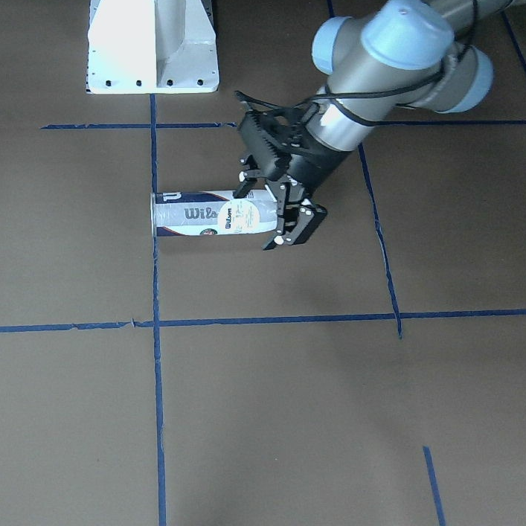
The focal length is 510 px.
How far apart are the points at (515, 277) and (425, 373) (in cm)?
25.8
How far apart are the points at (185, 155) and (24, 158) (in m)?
0.299
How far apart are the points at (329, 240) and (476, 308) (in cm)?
26.9
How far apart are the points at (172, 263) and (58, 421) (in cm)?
30.9
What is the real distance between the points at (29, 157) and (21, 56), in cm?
25.2
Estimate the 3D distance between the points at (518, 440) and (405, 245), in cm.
34.9
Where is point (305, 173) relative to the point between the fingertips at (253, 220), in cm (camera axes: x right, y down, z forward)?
4.8, -4.6, -11.5
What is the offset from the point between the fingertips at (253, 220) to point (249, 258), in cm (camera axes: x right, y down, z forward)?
1.3, 5.2, 16.4
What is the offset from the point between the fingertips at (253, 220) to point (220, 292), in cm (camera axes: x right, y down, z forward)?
-3.8, 10.8, 13.4
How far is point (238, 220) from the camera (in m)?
0.851
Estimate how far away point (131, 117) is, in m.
1.003
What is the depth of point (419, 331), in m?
0.847
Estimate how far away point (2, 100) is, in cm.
100.5
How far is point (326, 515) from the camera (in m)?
0.727
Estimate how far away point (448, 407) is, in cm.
80.0
